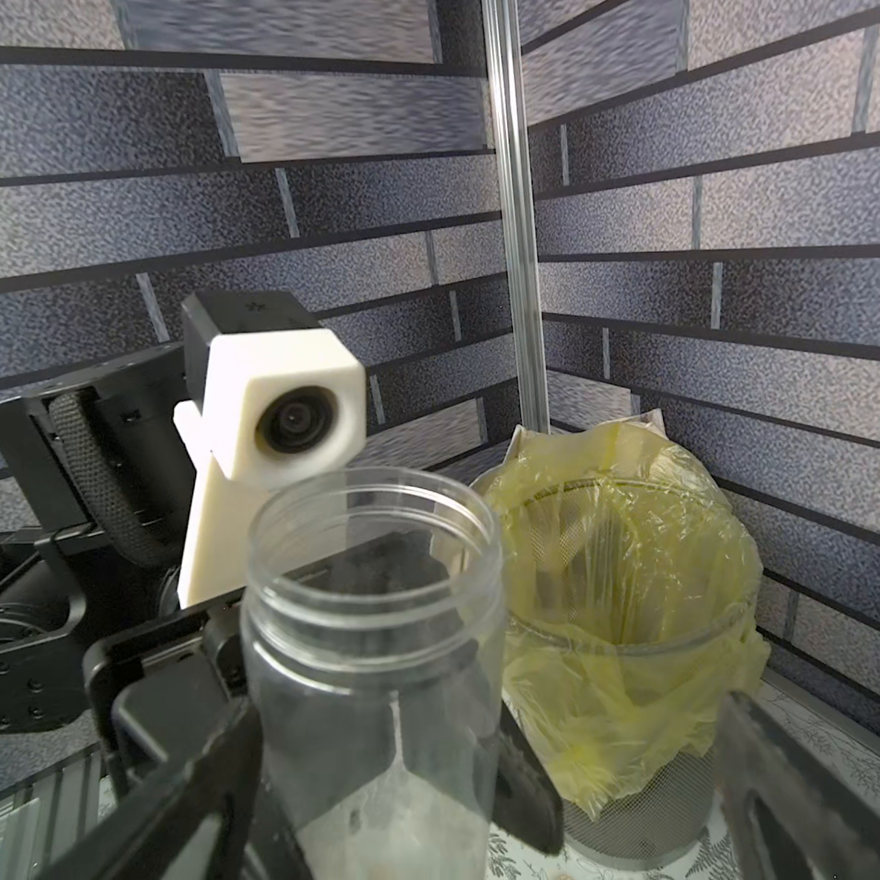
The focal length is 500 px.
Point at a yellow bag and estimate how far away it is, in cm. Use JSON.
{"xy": [631, 553], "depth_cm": 54.3}
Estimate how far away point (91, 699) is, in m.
0.134
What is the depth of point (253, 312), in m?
0.130
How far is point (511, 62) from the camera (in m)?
0.696
